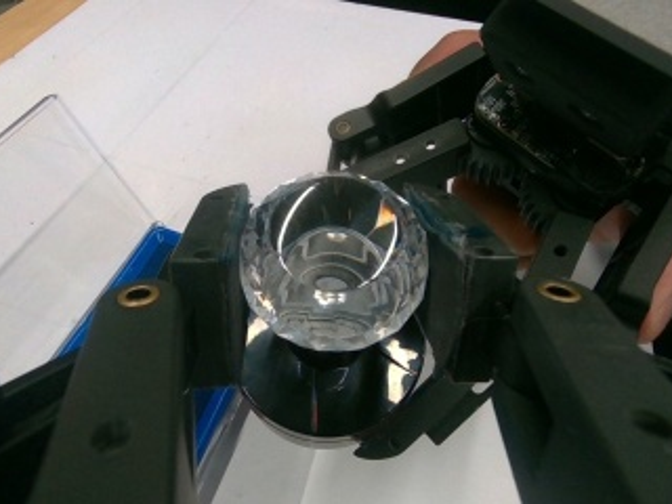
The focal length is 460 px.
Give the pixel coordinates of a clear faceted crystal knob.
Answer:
(334, 261)

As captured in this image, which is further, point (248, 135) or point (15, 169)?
point (248, 135)

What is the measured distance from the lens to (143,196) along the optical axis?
285mm

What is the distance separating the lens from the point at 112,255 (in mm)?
255

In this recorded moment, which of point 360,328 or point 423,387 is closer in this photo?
point 360,328

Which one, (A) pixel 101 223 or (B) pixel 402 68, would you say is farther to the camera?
(B) pixel 402 68

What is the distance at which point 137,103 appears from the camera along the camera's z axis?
0.341m

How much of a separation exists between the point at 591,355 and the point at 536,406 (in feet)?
0.043

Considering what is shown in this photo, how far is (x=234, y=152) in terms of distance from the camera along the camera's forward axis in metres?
0.315

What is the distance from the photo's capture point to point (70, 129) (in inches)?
8.00

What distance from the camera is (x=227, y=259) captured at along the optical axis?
79 mm

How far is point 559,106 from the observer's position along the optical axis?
116 mm

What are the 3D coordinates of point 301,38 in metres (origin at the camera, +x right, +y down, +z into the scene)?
(-0.032, -0.194, 0.413)

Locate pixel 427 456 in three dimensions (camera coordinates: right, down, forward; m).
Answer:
(0.040, 0.091, 0.205)

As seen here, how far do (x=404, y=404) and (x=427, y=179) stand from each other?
2.95 inches

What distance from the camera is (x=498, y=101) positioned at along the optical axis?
141 mm

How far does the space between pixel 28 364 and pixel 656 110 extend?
0.260 meters

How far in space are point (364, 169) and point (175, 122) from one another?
0.231 meters
